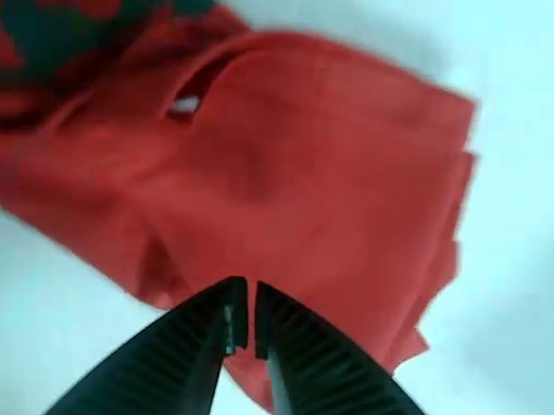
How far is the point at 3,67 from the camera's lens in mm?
153

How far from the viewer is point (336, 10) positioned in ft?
0.509

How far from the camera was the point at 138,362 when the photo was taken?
96 millimetres

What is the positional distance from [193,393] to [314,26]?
0.376ft

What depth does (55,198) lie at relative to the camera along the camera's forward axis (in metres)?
0.152

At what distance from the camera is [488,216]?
0.601 ft

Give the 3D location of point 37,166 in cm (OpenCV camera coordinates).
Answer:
(-7.3, -1.2, 14.9)

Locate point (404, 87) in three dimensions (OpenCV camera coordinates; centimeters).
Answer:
(4.0, -3.8, 15.9)

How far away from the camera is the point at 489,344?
202 mm

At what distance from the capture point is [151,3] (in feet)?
0.486

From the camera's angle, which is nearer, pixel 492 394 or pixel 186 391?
pixel 186 391

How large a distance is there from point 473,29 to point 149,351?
0.136 m

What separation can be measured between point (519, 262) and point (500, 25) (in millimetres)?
86

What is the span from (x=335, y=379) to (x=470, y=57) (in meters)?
0.118

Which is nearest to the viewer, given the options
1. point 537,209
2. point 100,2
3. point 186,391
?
point 186,391

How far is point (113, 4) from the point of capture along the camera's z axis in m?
0.147

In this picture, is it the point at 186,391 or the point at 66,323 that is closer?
the point at 186,391
